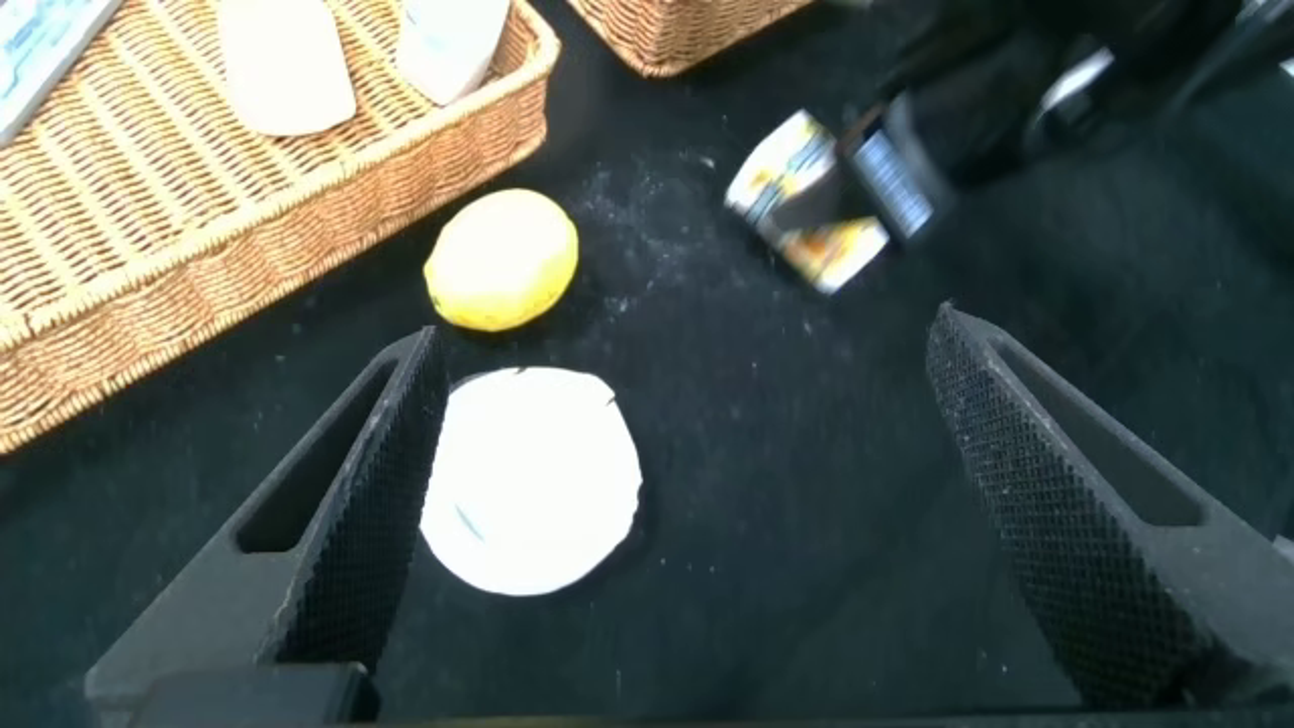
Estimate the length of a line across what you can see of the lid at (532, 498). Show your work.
Physical size ≈ 10.6 cm
Edges: (513, 595), (558, 369)
Apparent size = sqrt((558 - 513)^2 + (595 - 369)^2) = 230 px
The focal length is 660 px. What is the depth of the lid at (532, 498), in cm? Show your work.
Distance from the camera = focal length * physical size / apparent size = 660 * 10.6 / 230 = 30.4 cm
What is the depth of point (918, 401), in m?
0.384
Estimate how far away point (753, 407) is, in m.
0.361
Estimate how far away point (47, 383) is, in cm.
27.1
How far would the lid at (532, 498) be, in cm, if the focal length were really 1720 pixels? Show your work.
Distance from the camera = focal length * physical size / apparent size = 1720 * 10.6 / 230 = 79.3 cm
